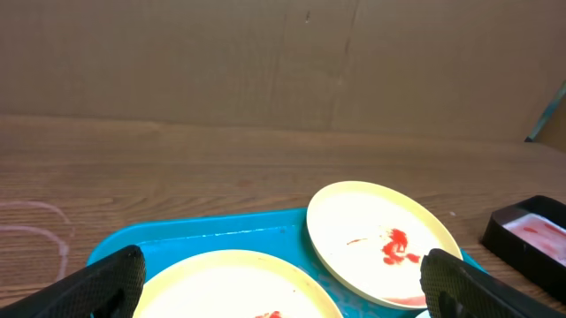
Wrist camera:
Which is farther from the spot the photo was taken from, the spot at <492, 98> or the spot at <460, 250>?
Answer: spot at <492, 98>
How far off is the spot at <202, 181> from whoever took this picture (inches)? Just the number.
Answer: 17
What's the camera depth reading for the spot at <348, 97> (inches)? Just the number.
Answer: 26
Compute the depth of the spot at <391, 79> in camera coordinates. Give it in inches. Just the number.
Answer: 26
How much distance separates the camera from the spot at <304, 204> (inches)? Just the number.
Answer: 16
